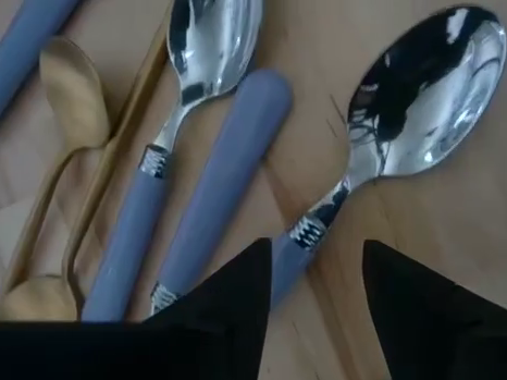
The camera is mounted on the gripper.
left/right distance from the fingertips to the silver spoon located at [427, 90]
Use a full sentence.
Measured sideways from the fingers, the position of the silver spoon located at [427, 90] is 29 millimetres right.
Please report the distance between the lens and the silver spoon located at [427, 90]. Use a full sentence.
Looking through the camera, the silver spoon located at [427, 90] is about 101 millimetres away.
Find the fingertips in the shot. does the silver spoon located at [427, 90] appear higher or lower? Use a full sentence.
In the shot, the silver spoon located at [427, 90] appears higher than the fingertips.
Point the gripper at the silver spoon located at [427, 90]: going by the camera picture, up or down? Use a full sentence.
To line up on the silver spoon located at [427, 90], the camera view shows the gripper should go up.
